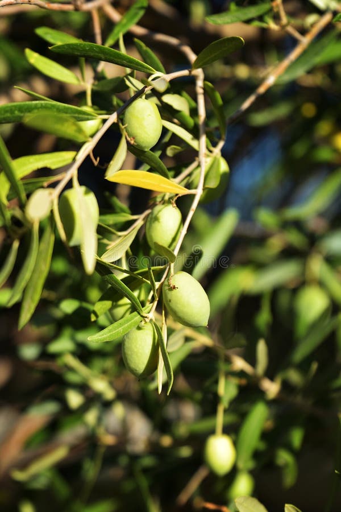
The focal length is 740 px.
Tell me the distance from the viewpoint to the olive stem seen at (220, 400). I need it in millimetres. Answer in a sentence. The distance between the lens and the olive stem seen at (220, 400) is 423 mm.
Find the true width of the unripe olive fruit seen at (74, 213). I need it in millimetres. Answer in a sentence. The unripe olive fruit seen at (74, 213) measures 15 mm across.
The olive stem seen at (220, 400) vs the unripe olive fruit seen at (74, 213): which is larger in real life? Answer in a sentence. The bigger of the two, the unripe olive fruit seen at (74, 213) or the olive stem seen at (220, 400), is the olive stem.
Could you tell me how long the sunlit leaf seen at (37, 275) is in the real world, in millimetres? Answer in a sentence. Based on the photo, the length of the sunlit leaf seen at (37, 275) is estimated at 42 mm.
